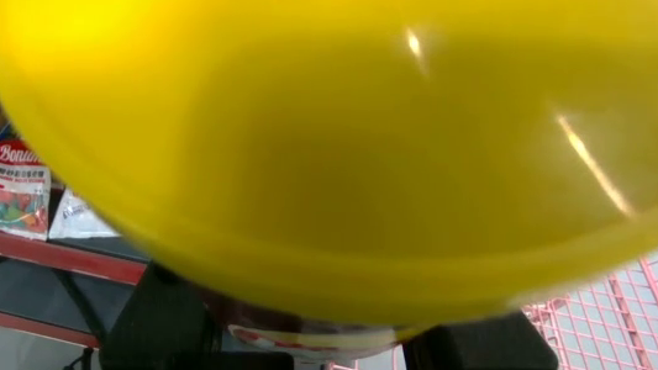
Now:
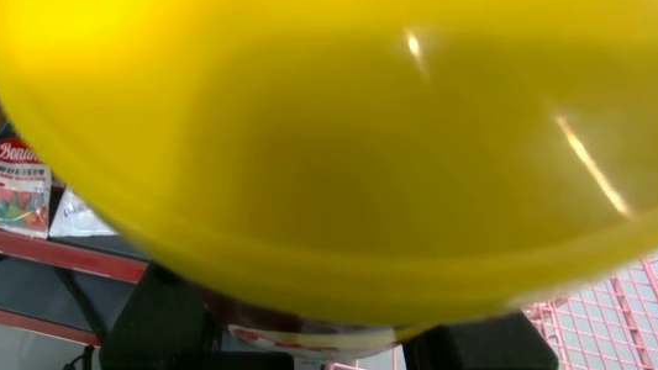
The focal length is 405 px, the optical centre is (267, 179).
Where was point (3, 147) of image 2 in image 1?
[2, 149]
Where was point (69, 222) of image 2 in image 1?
[69, 224]
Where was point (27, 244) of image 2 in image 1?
[26, 246]
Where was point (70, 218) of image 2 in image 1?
[70, 220]
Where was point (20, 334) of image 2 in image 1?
[19, 336]
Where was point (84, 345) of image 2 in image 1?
[83, 347]
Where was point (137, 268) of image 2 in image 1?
[136, 269]
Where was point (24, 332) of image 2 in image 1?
[23, 334]
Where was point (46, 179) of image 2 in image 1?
[45, 181]
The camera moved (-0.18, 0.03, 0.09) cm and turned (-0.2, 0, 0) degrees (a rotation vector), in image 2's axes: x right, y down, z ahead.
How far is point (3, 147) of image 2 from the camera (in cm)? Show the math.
In image 1: (2, 149)
Lens distortion: small
Corrected for the turn = (2, 149) rotated by (0.2, 0, 0) degrees = (2, 148)
Disparity in x = 2 - 3 = -1 px, too small to triangulate
Estimated depth ≈ 68.9 cm
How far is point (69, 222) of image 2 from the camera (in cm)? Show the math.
In image 1: (69, 224)
Lens distortion: small
Corrected for the turn = (69, 224) rotated by (0.2, 0, 0) degrees = (69, 223)
Disparity in y = 223 - 222 = 1 px, too small to triangulate
Estimated depth ≈ 64.7 cm
